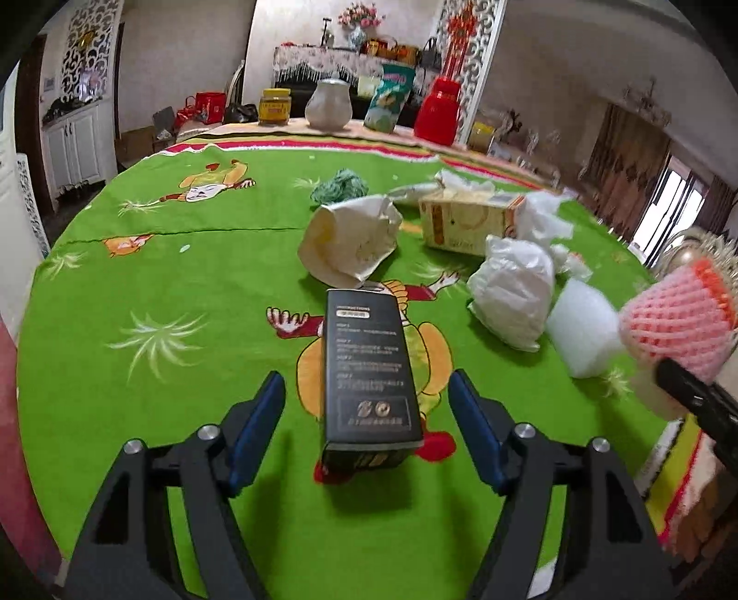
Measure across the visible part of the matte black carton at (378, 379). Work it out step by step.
Real size ~ 3.8 cm
Edge pixels: (323, 379), (413, 379)
Size in the image = 413 - 323 = 90 px
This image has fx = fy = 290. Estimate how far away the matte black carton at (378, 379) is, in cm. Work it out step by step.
Distance from the camera = focal length * real size / size in the image = 290 * 3.8 / 90 = 12.2 cm
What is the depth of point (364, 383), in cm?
11.1
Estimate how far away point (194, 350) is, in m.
0.146
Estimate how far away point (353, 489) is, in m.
0.112
